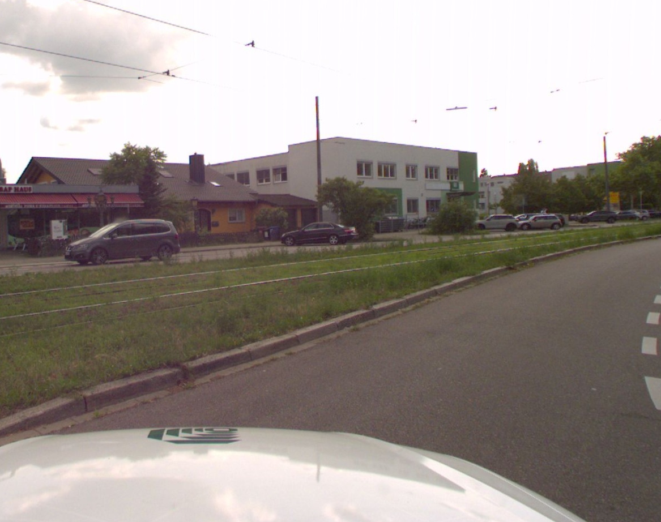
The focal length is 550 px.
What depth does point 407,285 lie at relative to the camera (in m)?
11.0

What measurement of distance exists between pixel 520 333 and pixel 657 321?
92.8 inches

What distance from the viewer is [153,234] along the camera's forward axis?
21235mm

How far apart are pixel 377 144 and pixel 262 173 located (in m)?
12.4

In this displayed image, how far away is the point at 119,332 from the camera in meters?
6.43

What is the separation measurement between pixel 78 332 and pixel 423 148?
63.0 metres

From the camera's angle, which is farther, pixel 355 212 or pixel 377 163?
pixel 377 163

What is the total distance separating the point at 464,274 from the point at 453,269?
93 centimetres

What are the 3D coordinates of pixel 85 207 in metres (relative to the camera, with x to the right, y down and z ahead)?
(-15.97, -3.37, 33.18)

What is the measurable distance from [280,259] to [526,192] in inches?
2689

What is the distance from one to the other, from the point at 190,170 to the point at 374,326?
43787mm

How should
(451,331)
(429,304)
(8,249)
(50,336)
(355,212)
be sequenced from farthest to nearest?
1. (355,212)
2. (8,249)
3. (429,304)
4. (451,331)
5. (50,336)

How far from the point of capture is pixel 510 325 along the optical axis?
27.4 feet

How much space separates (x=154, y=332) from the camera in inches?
265

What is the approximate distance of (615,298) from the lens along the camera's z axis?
10907mm

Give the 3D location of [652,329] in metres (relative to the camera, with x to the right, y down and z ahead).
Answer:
(3.84, 0.81, 8.30)

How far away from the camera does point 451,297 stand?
34.7 feet

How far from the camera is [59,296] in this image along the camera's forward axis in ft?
34.2

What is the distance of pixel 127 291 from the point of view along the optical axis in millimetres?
11525

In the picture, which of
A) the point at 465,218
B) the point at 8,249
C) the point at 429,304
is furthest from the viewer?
the point at 465,218

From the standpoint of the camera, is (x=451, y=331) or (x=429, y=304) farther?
(x=429, y=304)

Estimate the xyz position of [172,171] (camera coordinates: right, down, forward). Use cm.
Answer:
(-1485, -824, 4938)
